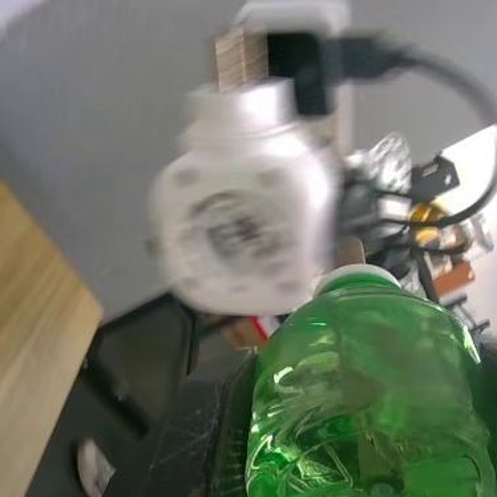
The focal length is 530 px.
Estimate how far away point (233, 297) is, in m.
0.168
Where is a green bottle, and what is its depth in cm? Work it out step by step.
Location: (370, 464)
Edge pixels: (251, 426), (473, 396)
Apparent size = √((473 − 251)² + (426 − 396)²) = 224 px
Physical size ≈ 3.7 cm
Distance = focal length × physical size ÷ apparent size = 530 × 3.7 ÷ 224 = 8.8 cm
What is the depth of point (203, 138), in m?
0.142
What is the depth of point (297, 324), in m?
0.098
